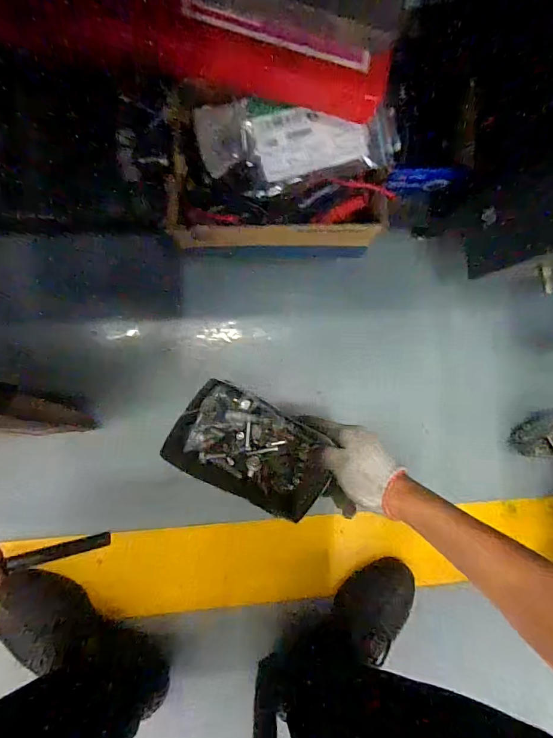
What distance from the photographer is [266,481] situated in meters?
0.56

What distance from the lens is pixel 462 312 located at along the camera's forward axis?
2.203 ft

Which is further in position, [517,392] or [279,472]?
[517,392]

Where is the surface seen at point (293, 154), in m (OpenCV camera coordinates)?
(0.020, -0.255, 0.450)

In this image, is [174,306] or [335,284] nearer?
[174,306]

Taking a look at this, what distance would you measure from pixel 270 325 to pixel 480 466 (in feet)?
1.54

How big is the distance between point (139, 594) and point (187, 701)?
30.4 cm

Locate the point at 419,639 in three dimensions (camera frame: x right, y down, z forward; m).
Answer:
(0.239, 0.451, 0.632)

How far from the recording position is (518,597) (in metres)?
0.35

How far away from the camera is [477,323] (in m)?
0.66

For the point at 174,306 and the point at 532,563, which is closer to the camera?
the point at 532,563

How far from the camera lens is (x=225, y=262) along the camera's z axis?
2.033ft

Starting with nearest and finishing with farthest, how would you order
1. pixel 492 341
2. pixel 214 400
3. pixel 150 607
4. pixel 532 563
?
pixel 532 563 → pixel 214 400 → pixel 150 607 → pixel 492 341

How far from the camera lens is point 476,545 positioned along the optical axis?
15.36 inches

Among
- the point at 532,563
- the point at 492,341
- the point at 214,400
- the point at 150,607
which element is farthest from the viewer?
the point at 492,341

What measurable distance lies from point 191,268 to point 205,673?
0.77 metres

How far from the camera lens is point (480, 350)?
673 millimetres

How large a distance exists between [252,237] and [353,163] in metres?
0.21

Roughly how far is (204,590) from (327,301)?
20.92 inches

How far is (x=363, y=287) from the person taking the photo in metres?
0.69

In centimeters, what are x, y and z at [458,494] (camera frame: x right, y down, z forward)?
(34.9, 23.9, 72.5)

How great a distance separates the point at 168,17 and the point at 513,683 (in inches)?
38.28

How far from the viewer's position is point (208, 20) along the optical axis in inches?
15.91
